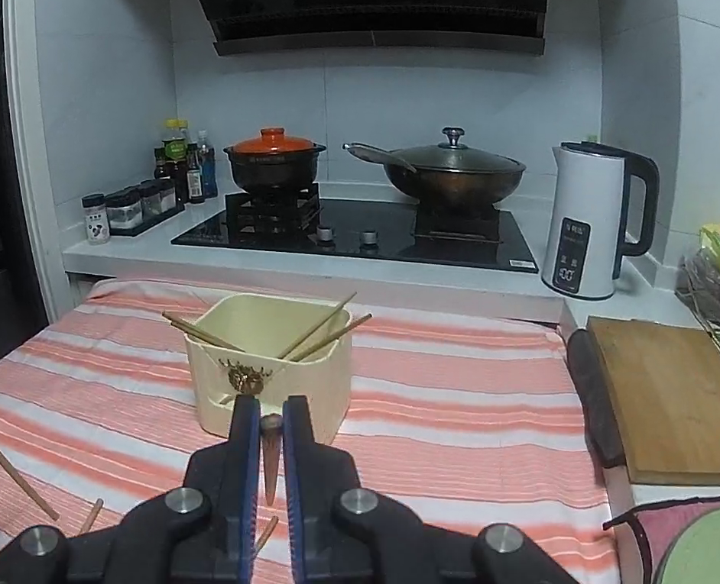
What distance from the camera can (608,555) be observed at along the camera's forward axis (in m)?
0.341

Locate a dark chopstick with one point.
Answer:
(270, 454)

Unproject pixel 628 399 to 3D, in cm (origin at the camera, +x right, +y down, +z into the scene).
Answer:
(30.2, 11.6, 44.9)

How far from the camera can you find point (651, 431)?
1.311ft

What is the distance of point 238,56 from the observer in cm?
122.9

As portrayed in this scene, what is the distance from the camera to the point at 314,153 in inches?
41.38

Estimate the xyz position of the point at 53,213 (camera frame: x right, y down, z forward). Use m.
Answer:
(-0.667, -0.175, 0.863)

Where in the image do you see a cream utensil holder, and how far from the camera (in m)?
(269,366), 0.444 m

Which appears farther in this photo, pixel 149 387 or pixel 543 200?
pixel 543 200

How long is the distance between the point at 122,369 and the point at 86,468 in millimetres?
204

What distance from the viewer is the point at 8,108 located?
71.3 centimetres

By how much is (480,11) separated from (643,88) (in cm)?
42.9

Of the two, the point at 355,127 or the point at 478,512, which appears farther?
the point at 355,127

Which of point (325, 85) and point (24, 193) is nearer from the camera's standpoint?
point (24, 193)

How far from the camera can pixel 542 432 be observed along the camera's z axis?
512mm

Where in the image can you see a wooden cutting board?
(674, 404)

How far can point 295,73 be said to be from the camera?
1.230 meters

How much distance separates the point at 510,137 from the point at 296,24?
64.5 cm

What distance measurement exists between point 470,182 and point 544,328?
31.8cm

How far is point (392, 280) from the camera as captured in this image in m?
0.798
